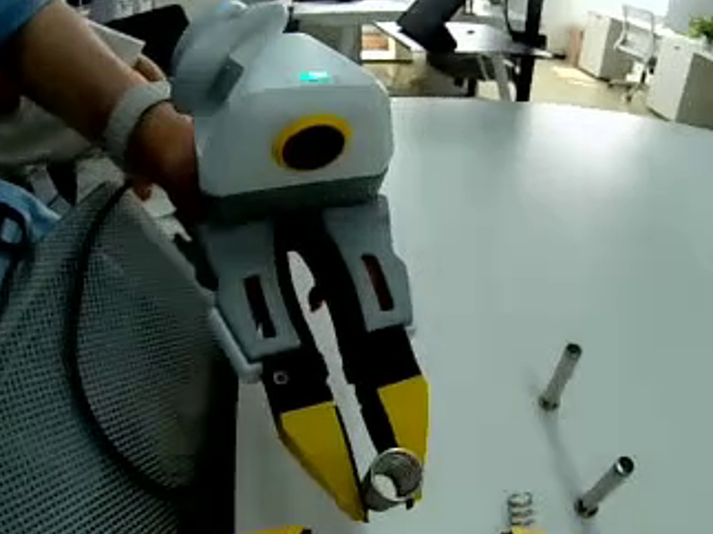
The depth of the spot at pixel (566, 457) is 266mm.
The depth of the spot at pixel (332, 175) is 174mm.
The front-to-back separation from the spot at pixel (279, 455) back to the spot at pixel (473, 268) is 145mm.
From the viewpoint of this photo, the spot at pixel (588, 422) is 286mm away.
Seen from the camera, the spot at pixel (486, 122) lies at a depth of 717mm.
